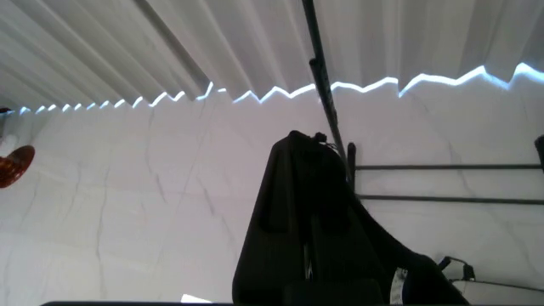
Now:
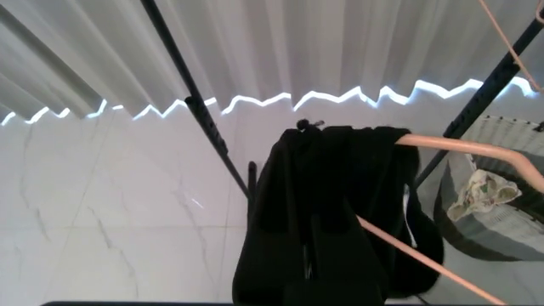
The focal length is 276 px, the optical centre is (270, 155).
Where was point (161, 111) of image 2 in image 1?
[259, 97]
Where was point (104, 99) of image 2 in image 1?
[211, 82]
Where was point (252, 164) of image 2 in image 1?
[351, 145]
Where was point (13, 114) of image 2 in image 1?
[141, 98]
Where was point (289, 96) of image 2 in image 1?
[395, 81]
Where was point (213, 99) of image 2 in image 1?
[312, 86]
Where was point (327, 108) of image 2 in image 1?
[442, 92]
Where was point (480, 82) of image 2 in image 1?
out of view
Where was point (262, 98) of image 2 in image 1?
[363, 83]
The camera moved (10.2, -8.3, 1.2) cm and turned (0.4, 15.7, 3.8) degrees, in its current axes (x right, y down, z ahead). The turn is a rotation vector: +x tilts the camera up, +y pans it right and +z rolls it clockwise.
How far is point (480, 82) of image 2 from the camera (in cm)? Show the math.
Match in image 1: out of view, so can't triangulate
Depth ≈ 139.3 cm
